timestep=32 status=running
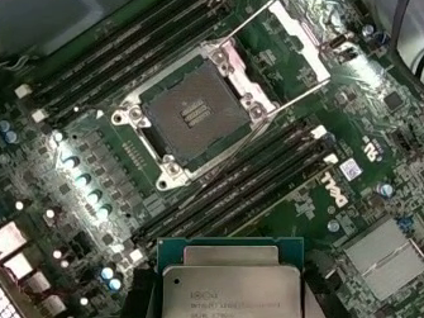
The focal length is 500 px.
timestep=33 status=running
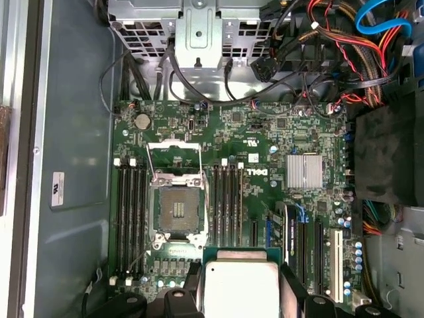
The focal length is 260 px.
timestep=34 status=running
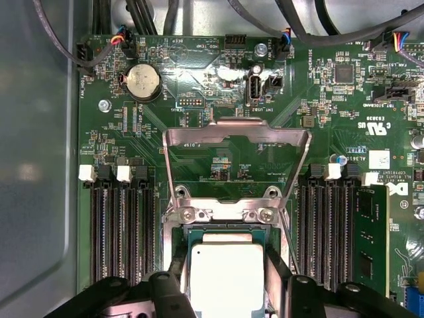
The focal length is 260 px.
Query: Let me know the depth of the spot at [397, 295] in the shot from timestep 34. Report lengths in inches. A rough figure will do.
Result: Looks like 6 inches.
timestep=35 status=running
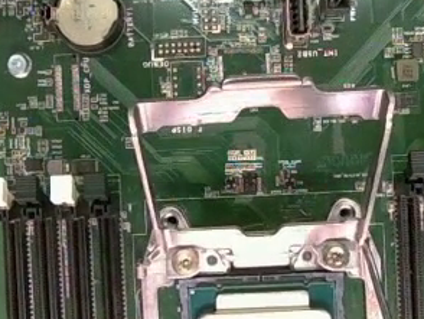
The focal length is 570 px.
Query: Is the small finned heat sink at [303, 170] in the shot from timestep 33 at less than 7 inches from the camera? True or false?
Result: False
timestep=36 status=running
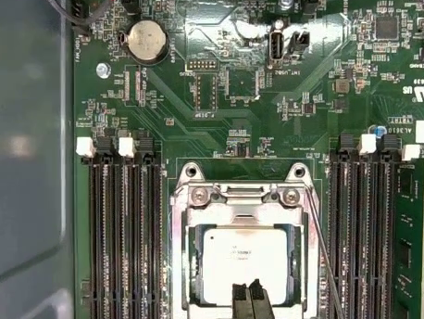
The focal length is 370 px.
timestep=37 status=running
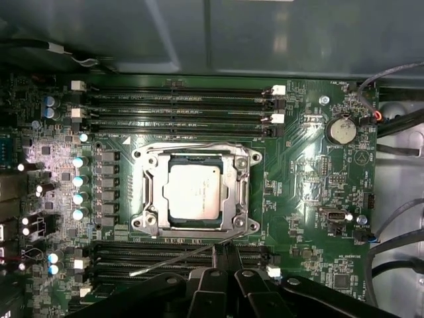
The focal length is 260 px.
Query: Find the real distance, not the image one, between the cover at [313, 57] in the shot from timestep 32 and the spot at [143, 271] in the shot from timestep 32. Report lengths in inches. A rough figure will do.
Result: About 8 inches, straight-line.
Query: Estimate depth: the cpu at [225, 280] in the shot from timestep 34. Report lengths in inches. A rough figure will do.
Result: It's roughly 6 inches from the lens.
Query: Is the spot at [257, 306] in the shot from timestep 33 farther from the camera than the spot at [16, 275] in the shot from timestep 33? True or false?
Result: False
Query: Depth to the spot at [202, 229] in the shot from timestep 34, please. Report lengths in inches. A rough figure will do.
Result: Approximately 6 inches.
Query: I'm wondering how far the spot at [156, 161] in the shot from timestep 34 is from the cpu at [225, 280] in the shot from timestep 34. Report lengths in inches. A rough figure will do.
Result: Best guess: 3 inches.
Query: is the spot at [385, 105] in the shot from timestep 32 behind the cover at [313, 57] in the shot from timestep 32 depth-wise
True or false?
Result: True
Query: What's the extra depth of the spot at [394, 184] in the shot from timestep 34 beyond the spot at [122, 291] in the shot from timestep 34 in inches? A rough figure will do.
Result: Estimated 3 inches.
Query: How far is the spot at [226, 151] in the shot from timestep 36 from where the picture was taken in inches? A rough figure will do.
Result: The depth is 8 inches.
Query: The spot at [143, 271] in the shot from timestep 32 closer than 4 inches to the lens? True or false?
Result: False
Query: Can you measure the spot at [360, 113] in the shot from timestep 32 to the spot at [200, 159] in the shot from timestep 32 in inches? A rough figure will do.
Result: They're about 5 inches apart.
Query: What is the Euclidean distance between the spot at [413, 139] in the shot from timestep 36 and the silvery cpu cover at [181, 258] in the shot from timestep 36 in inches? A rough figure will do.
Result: It's about 5 inches.
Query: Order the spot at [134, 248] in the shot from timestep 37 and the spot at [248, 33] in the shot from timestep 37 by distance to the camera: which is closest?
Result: The spot at [248, 33] in the shot from timestep 37 is closer.
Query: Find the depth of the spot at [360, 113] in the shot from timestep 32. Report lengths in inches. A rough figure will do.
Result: 14 inches from the camera.
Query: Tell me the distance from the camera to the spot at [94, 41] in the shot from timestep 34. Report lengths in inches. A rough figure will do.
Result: Approximately 6 inches.
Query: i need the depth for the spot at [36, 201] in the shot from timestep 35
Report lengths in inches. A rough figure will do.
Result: About 7 inches.
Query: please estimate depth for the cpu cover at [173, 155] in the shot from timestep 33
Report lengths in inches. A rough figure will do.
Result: 13 inches or so.
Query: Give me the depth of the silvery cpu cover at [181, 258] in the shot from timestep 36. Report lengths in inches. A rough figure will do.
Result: It's roughly 7 inches from the lens.
